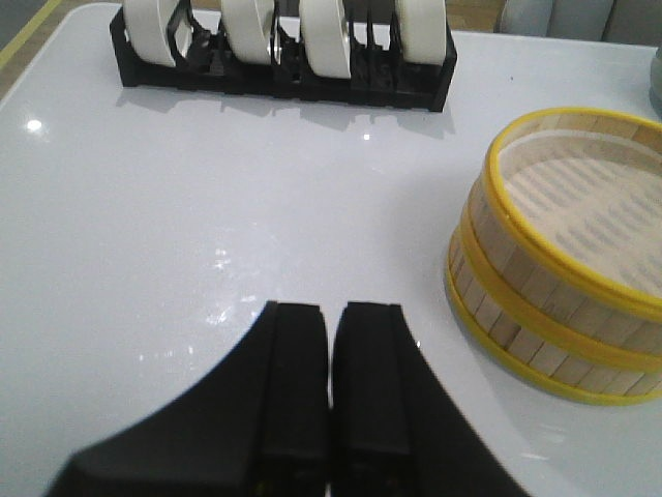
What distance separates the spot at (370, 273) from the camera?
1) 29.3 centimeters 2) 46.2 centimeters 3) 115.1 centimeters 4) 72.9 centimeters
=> 2
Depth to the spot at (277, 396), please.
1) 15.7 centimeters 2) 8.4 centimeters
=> 2
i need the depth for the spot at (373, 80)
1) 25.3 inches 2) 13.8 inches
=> 1
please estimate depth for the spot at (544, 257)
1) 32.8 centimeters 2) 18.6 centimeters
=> 1
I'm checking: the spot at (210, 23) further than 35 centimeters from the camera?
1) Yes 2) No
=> 1
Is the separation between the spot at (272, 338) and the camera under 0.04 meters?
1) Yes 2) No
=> 2
